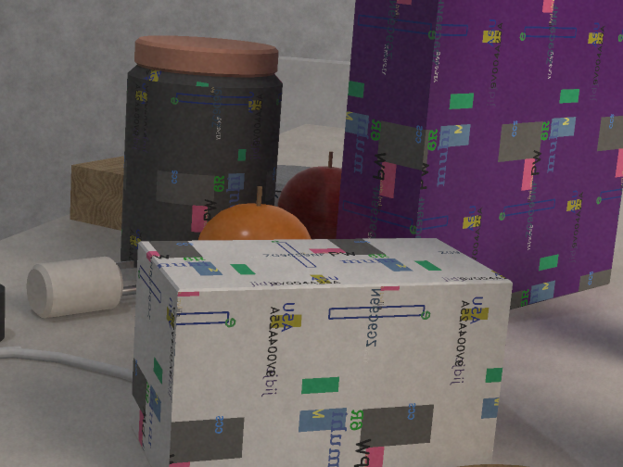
the spot at pixel (x=114, y=228) depth (from camera): 0.783 meters
the jar at (x=197, y=134) z-depth: 0.632 meters
measured distance the spot at pixel (x=158, y=273) to the jar at (x=197, y=134): 0.225 meters
the box at (x=316, y=353) vs the charger at (x=79, y=285) farther: the charger
